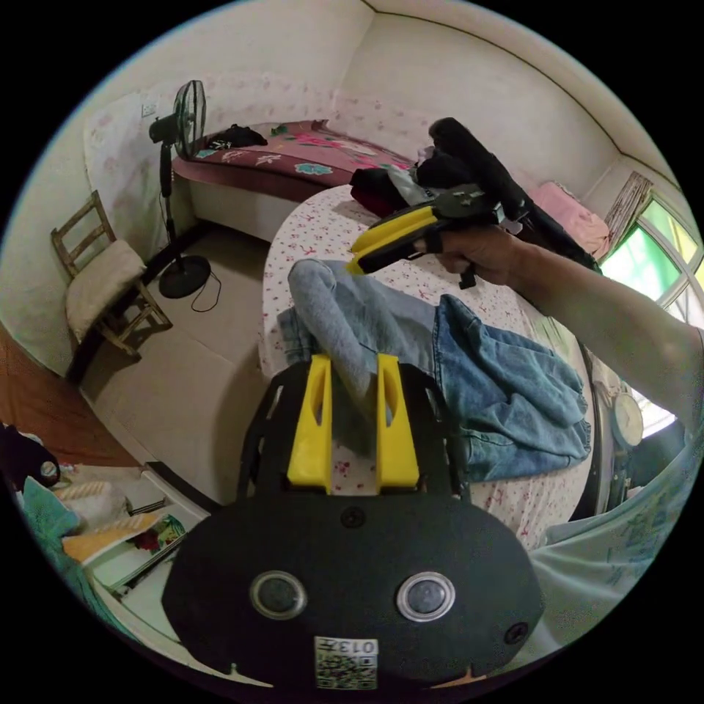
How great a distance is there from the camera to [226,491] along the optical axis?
2.526ft

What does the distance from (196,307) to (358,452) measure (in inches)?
54.45

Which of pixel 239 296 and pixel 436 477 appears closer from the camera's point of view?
pixel 436 477

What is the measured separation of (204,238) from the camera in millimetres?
1280

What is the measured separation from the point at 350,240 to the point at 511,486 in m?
0.578

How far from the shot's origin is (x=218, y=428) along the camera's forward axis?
0.873 m

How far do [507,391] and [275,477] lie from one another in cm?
40.3

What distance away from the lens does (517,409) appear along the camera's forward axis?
28.8 cm

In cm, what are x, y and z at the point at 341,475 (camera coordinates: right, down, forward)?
(-1.5, 13.4, 21.3)

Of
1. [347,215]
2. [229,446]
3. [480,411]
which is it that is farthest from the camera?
[229,446]

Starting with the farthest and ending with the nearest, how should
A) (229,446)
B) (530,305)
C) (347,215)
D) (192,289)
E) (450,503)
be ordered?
(192,289) → (229,446) → (530,305) → (347,215) → (450,503)

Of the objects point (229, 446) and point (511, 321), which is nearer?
point (511, 321)

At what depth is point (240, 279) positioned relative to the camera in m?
1.224

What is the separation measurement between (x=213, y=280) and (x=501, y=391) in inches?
63.56

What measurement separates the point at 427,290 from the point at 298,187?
90.3 centimetres

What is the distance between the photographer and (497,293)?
51.2cm

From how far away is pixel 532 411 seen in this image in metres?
0.298

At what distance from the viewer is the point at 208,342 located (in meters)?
1.015

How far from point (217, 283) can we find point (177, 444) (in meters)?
1.031

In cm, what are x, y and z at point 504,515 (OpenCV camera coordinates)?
(26.0, 27.2, 23.4)

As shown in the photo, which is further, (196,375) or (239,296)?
(239,296)

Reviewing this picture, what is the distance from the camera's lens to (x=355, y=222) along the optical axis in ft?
1.457

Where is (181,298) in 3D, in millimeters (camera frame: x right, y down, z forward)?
(-1150, -391, 1054)
